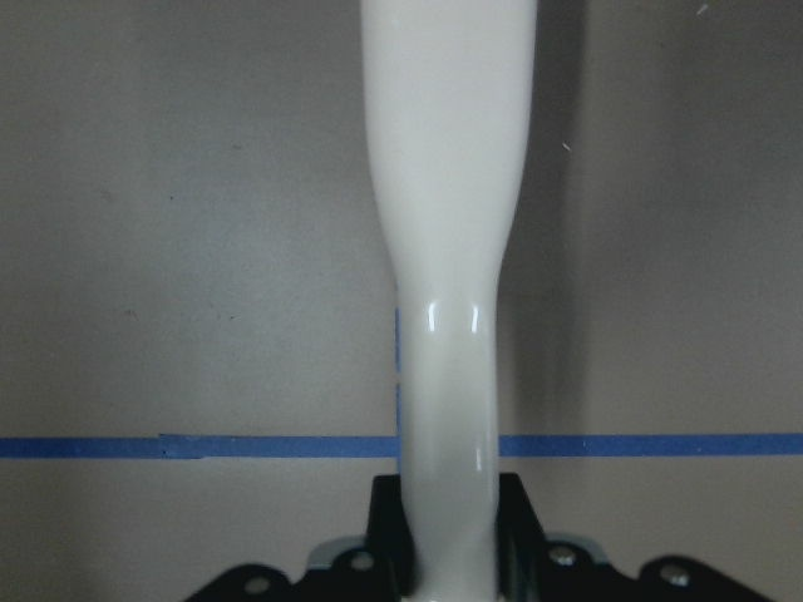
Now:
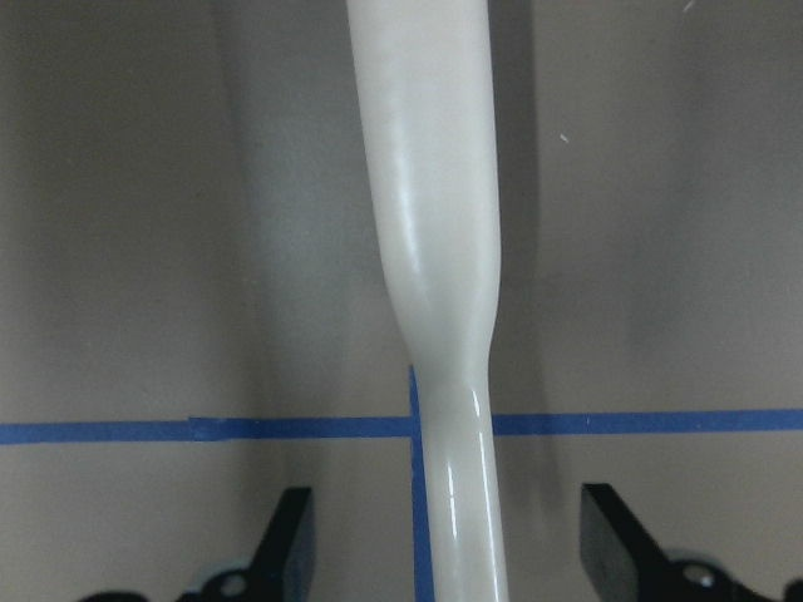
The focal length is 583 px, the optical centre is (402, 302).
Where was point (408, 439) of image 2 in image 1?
[393, 460]
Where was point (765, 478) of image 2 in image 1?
[766, 503]
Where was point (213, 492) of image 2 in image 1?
[185, 512]
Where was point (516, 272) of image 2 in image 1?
[511, 286]
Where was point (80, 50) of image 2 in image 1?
[41, 37]
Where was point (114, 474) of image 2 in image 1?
[79, 493]
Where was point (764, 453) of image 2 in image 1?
[765, 478]
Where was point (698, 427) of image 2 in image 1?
[698, 450]
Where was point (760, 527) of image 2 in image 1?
[759, 553]
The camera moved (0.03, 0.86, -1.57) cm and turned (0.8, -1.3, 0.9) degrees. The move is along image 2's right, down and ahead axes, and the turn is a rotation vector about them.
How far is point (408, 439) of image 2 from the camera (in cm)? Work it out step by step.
In image 1: (393, 460)
Lens distortion: small
With the camera's turn undone = (393, 460) rotated by (-0.8, 1.3, -0.9) degrees = (409, 469)
Disparity in y = 469 - 439 = 30 px
Pixels from centre = 469 - 302 = 167 px
Depth = (focal length * move down - pixels from centre * move ahead) / disparity = (583 * 0.86 - 167 * (-1.57)) / 30 = (501.38 - (-262.19)) / 30 = 763.57 / 30 = 25.5 cm
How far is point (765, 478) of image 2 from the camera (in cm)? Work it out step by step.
In image 1: (766, 503)
Lens distortion: small
With the camera's turn undone = (766, 503) rotated by (-0.8, 1.3, -0.9) degrees = (790, 509)
Disparity in y = 509 - 478 = 31 px
Pixels from centre = 509 - 302 = 207 px
Depth = (focal length * move down - pixels from centre * move ahead) / disparity = (583 * 0.86 - 207 * (-1.57)) / 31 = (501.38 - (-324.99)) / 31 = 826.37 / 31 = 26.7 cm
